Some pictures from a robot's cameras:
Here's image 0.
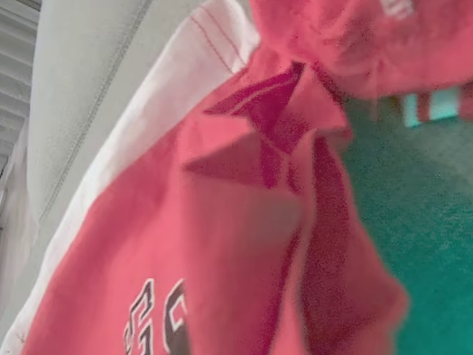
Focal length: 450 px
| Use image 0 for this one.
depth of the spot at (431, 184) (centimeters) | 10.1 |
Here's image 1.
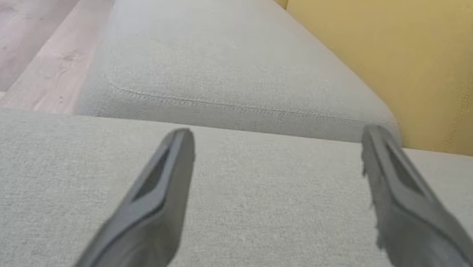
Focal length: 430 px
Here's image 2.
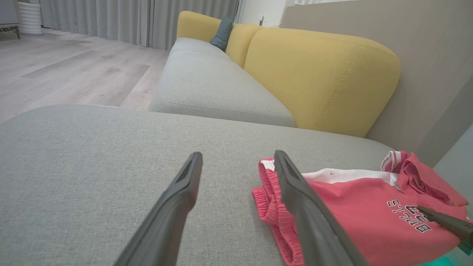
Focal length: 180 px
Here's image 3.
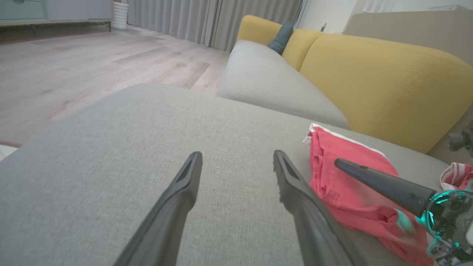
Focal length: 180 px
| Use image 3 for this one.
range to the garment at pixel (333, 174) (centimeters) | 23.4 |
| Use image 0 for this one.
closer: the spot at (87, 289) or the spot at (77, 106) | spot at (87, 289) |
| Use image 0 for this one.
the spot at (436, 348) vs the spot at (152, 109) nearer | spot at (436, 348) |
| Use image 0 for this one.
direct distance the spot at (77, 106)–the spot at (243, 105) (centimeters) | 54.2 |
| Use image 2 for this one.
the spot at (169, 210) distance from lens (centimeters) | 6.6 |
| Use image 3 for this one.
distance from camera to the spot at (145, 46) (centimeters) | 226.4 |
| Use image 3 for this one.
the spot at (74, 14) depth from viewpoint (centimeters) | 180.5 |
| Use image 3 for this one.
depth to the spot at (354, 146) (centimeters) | 28.5 |
